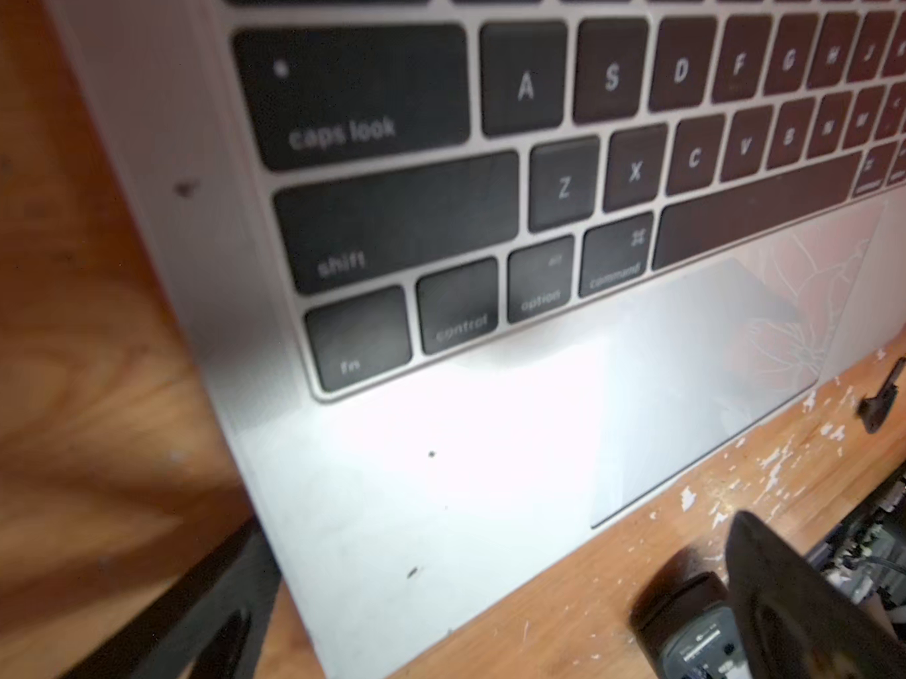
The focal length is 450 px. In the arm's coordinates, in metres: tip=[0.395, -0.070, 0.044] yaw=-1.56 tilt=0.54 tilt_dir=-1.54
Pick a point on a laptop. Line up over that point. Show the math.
Laptop: pixel (545, 168)
Spot straight below the gripper: (459, 473)
Error right in the picture ≈ 0.020 m
Error up in the picture ≈ 0.069 m
Picture right, in the arm's axes = (cos(yaw), sin(yaw)) = (cos(-1.56), sin(-1.56)) = (0.011, -1.000)
Picture up, in the arm's axes = (-sin(yaw), cos(yaw)) = (1.000, 0.011)
Move = error right · picture right + error up · picture up = 0.020 · (0.011, -1.000) + 0.069 · (1.000, 0.011) = (0.069, -0.019) m
Goal = tip + move = (0.395, -0.070) + (0.069, -0.019) = (0.464, -0.089) m
Distance to move = √(0.069² + (-0.019)²) = 0.072 m
Lined up already (within 0.02 m)? 0.072 ≥ 0.02, so no
